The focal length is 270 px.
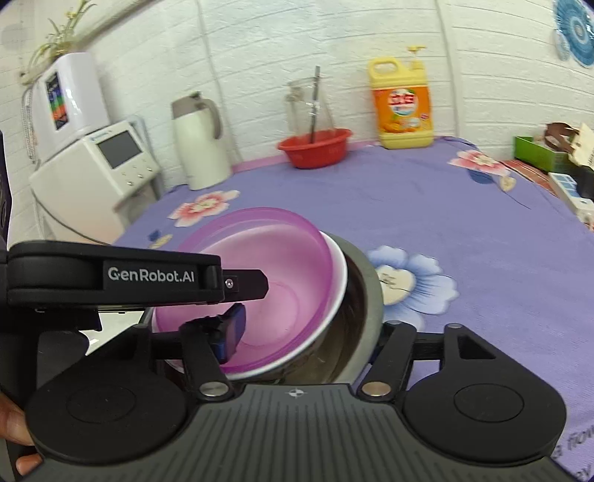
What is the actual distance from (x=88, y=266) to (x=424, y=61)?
2.713ft

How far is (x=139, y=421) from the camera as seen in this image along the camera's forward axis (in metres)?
0.04

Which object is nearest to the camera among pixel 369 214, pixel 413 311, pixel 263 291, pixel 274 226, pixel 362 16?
pixel 263 291

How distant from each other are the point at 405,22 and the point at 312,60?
0.947 ft

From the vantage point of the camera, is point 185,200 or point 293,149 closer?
point 293,149

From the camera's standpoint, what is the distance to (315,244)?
5.69 inches

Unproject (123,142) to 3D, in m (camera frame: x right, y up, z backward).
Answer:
(-0.519, 0.293, -0.672)

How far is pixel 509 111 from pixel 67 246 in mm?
993

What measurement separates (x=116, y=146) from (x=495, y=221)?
88.8 cm

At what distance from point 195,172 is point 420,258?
602 mm

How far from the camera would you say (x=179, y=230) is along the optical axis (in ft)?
1.59

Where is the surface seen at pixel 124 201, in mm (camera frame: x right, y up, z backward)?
(-483, 111, -663)

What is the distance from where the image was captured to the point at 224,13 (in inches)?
21.87

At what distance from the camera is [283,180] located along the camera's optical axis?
23.27 inches

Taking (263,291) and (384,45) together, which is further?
(384,45)

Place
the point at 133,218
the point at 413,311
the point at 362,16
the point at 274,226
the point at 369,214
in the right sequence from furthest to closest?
the point at 133,218 → the point at 362,16 → the point at 369,214 → the point at 413,311 → the point at 274,226

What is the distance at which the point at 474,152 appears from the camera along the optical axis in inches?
20.08

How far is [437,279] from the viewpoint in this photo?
0.788 feet

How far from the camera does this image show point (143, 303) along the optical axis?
7.7 centimetres

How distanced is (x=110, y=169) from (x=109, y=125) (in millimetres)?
193

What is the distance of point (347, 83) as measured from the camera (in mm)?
649

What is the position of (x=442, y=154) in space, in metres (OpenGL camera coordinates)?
(0.323, 0.193, -0.535)
